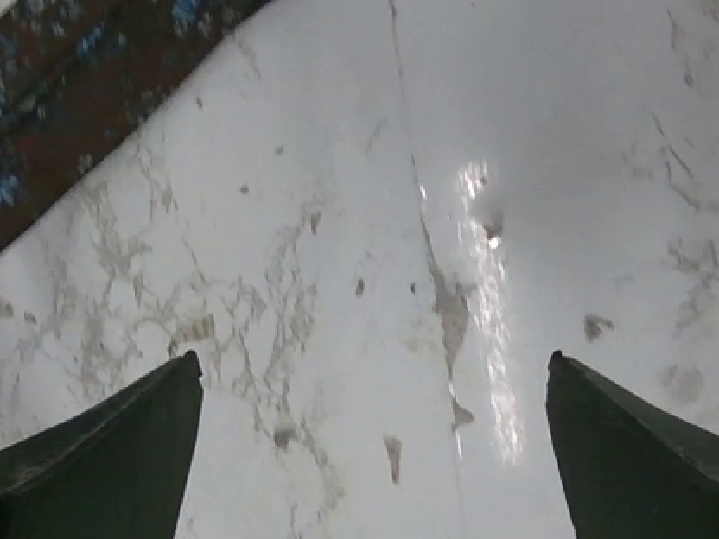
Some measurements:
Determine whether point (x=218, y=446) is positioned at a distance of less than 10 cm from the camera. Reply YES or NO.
NO
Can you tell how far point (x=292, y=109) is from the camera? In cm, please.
Roughly 24.6 cm
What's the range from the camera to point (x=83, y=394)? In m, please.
Roughly 0.341 m
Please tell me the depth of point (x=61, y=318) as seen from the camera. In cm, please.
Roughly 33.4 cm
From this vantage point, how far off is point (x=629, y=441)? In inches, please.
Roughly 3.7 in
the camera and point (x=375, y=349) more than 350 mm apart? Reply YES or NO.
NO
